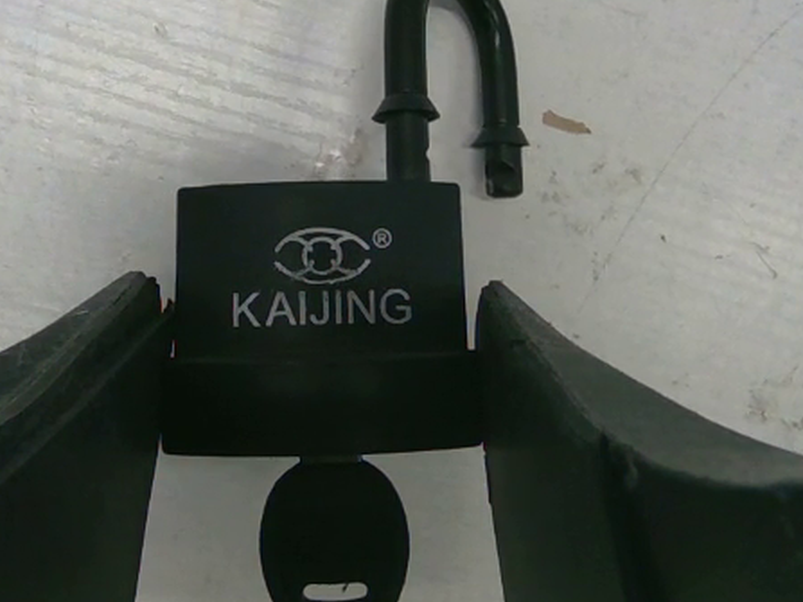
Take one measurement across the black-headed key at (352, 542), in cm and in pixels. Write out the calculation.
Actual span ≈ 2.6 cm
Edges: (259, 542), (408, 542)
Apparent span = 408 − 259 = 149 px
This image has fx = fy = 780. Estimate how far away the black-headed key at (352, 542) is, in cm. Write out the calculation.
Distance = focal length × actual span ÷ apparent span = 780 × 2.6 ÷ 149 = 13.6 cm
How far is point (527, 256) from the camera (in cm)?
18.7
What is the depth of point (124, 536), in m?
0.112
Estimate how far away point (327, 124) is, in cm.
17.8
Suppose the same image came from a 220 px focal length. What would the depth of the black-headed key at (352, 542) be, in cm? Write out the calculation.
Distance = focal length × actual span ÷ apparent span = 220 × 2.6 ÷ 149 = 3.8 cm
